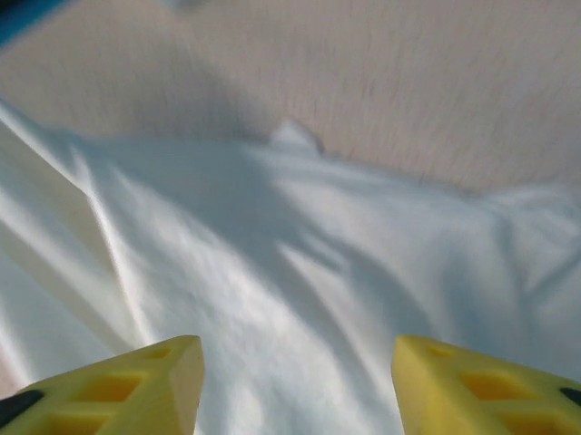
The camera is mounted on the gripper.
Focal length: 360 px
Input: What's the range from the camera to the spot at pixel 522,333, in inches?
Output: Its depth is about 9.1 in.
Input: Would you say the spot at pixel 430,207 or the spot at pixel 244,299 is farther from the camera?
Output: That's the spot at pixel 430,207.
Input: Can you tell how far the spot at pixel 407,277 is from the camera, in inches?
Output: It's about 8.5 in away.
Input: How far is the spot at pixel 430,207 from the spot at pixel 494,198, in inches?
Output: It comes to 3.2 in.
Input: Camera-to-spot at pixel 228,31 range, in inches?
Output: Estimated at 15.9 in.
